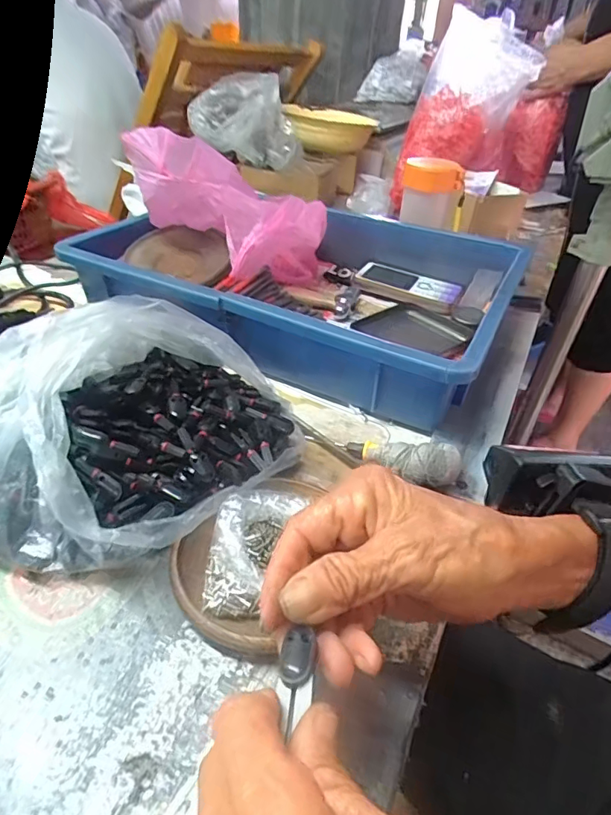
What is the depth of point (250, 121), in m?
0.737
